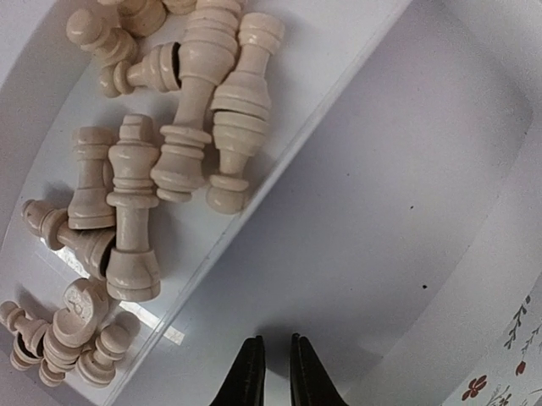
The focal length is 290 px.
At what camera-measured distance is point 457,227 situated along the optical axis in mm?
93

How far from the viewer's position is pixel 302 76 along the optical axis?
8.4 centimetres

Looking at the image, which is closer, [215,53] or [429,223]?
[215,53]

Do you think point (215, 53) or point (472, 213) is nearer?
point (215, 53)

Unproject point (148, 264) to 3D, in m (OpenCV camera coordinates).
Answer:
(-0.036, 0.019, 0.078)

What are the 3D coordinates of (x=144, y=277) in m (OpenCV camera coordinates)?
(-0.037, 0.022, 0.076)

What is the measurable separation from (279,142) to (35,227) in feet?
0.298

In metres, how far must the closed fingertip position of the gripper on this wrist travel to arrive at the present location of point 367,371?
0.038

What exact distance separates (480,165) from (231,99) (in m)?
0.094

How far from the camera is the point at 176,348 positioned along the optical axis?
0.288 ft

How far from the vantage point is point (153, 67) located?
75 millimetres

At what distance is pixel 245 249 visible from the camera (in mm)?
85

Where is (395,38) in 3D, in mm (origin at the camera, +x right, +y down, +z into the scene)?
(43, -57, 85)

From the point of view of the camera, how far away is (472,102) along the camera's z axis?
0.089 metres

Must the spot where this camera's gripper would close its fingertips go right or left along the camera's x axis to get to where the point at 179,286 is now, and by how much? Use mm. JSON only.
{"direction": "left", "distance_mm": 30}

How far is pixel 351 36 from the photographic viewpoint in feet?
0.274

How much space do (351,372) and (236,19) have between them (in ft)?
0.422

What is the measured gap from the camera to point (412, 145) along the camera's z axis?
89 millimetres

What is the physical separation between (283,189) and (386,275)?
4.7cm

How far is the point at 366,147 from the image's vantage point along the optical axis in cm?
8.8

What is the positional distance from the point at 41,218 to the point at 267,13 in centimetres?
10.5

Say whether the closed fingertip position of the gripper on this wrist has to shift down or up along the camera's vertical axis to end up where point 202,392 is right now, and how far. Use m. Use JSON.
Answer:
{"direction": "down", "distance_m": 0.021}

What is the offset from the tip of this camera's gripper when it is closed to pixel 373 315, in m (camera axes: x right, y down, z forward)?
(0.035, -0.011, 0.000)

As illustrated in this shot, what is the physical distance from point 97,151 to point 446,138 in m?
0.118
